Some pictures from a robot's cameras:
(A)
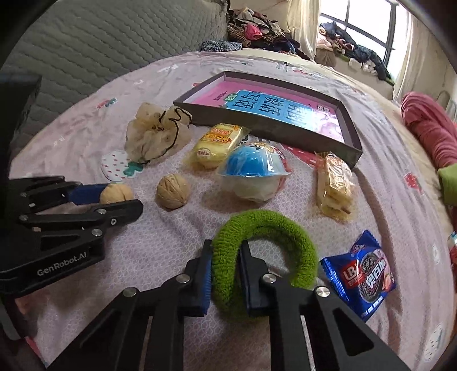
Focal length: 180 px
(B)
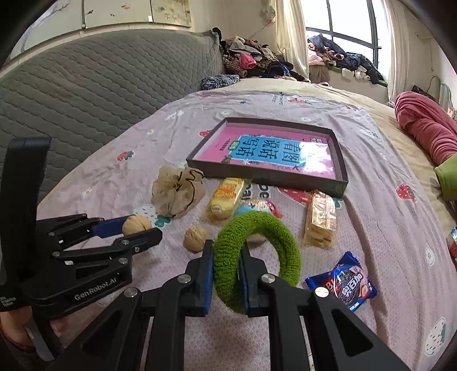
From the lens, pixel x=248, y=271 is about 8 cm away.
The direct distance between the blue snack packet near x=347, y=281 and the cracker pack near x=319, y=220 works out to 8 cm.
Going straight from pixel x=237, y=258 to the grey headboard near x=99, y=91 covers 82 cm.
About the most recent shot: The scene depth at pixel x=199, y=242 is 21 cm.
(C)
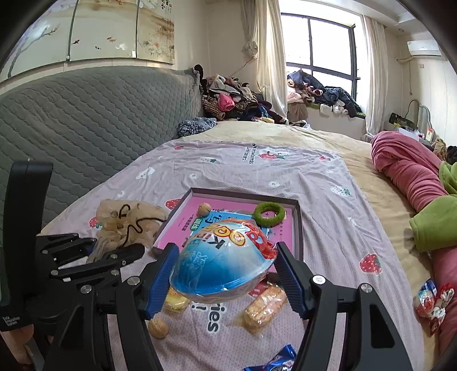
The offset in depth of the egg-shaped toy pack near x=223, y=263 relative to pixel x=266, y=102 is -188 cm.
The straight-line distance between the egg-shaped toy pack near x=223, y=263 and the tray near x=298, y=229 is 34 cm.
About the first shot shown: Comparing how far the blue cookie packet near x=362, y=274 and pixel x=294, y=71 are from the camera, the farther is pixel x=294, y=71.
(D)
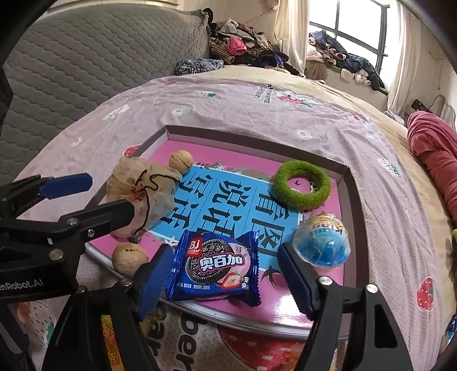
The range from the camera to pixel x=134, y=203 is 16 cm.
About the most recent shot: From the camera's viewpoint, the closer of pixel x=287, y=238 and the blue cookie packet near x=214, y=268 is the blue cookie packet near x=214, y=268.
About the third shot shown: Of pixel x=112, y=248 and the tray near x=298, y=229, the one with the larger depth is the tray near x=298, y=229.
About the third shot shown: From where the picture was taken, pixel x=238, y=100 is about 169 cm away.
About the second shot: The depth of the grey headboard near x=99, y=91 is 48 cm.
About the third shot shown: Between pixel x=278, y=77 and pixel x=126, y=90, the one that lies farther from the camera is pixel x=278, y=77.
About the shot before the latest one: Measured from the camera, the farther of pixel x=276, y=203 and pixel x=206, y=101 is pixel x=206, y=101.
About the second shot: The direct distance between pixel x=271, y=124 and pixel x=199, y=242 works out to 38 cm.
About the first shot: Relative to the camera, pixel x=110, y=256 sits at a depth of 12 cm.
